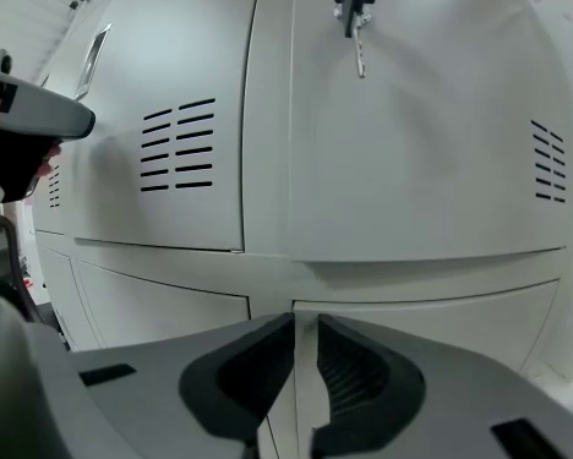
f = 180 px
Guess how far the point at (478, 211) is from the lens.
around 3.0 inches
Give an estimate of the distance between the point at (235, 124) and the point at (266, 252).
around 3.2 inches
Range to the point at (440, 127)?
around 2.8 inches
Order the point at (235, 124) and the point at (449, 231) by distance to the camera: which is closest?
the point at (449, 231)
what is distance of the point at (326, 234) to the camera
around 3.8 inches
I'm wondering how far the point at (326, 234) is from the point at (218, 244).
around 2.8 inches
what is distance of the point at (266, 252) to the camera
around 4.5 inches
